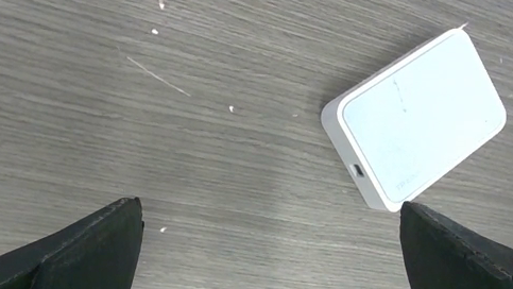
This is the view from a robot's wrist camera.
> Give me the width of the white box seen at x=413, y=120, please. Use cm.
7.0 cm
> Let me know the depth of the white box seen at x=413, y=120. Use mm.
260 mm
